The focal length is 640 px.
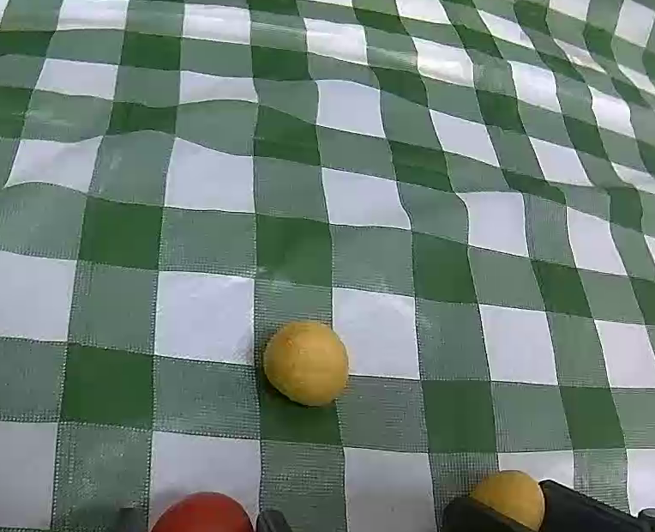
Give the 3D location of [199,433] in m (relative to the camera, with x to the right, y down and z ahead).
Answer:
(-0.038, 0.050, 0.183)

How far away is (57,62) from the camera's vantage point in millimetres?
257

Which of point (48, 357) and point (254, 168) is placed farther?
point (254, 168)

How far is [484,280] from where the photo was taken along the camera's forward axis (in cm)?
25.6

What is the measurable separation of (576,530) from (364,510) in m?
0.069

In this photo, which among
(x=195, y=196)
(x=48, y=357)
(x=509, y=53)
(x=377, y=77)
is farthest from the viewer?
(x=509, y=53)

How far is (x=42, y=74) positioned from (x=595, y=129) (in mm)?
303

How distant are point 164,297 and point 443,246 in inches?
4.55

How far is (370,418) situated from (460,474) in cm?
3.8

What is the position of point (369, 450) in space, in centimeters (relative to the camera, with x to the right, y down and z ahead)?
(1.4, 5.9, 20.2)

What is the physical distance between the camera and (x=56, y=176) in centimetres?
21.6

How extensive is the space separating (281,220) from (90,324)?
83mm

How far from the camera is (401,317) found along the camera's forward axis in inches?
9.22

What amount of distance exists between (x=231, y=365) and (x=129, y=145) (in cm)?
9.7

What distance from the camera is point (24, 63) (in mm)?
251

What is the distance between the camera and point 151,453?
17.4 centimetres

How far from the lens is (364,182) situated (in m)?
0.265

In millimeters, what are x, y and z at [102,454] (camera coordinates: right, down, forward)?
(-63, 53, 168)

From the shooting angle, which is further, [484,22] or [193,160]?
[484,22]

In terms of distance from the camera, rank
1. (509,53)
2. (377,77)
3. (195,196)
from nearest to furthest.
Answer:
(195,196) → (377,77) → (509,53)

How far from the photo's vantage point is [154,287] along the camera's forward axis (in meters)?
0.206

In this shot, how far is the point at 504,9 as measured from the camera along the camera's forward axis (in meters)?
0.407

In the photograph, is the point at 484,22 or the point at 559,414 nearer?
the point at 559,414
